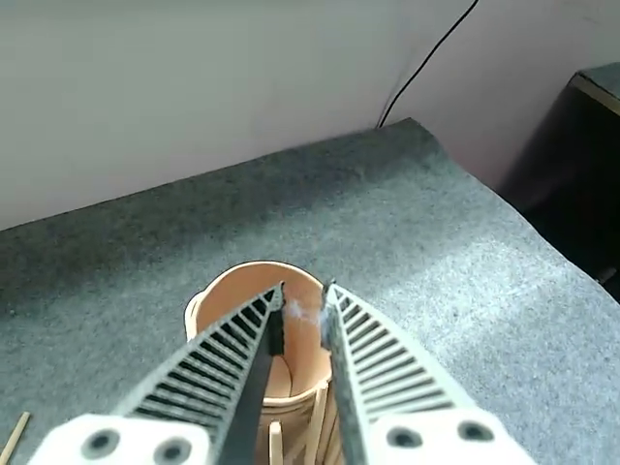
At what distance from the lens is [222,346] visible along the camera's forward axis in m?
0.10

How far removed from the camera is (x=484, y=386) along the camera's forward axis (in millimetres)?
404

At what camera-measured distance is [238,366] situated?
99mm

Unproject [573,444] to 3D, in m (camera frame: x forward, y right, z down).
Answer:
(0.359, 0.218, 0.176)

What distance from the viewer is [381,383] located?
0.09 metres

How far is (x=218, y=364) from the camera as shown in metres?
0.10

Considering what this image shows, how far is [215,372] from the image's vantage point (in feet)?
0.31

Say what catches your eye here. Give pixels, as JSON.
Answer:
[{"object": "black cable", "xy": [425, 61]}, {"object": "dark box", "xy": [581, 146]}]

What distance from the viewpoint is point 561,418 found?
0.38 m

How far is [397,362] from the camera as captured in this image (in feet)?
0.31
